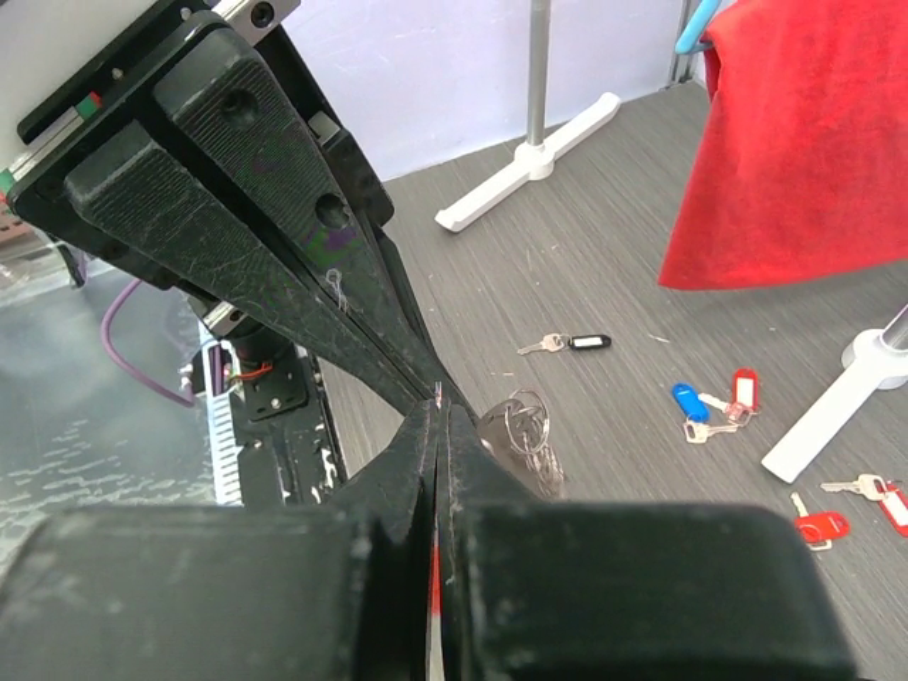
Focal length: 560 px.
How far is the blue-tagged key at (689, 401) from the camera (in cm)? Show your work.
Actual size ~ 4.7 cm
Edges: (677, 383), (704, 422)
Size in pixels = sqrt((704 - 677)**2 + (422 - 383)**2) = 47 px
Distance = focal length * actual size / size in pixels = 560 * 4.7 / 47 = 56.0 cm
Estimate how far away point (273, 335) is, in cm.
65.2
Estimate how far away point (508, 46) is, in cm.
82.3
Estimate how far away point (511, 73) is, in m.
0.856
